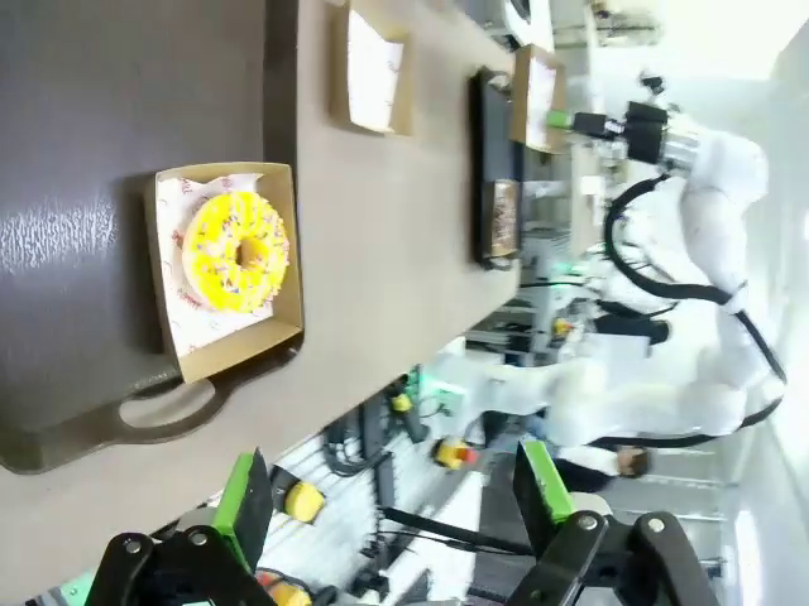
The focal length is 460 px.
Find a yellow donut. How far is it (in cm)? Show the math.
Location: (234, 243)
Endpoints: (231, 310), (239, 191)
Size in pixels = √((239 - 231)² + (310 - 191)²) = 119 px
True size ≈ 8.6 cm
Depth = focal length × true size / size in pixels = 460 × 8.6 / 119 = 33.2 cm
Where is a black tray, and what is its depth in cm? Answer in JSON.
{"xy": [121, 91], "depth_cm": 24.2}
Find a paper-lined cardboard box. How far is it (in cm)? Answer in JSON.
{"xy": [372, 49], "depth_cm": 48.6}
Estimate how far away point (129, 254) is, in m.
0.27
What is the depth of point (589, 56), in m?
3.23
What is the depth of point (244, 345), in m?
0.35
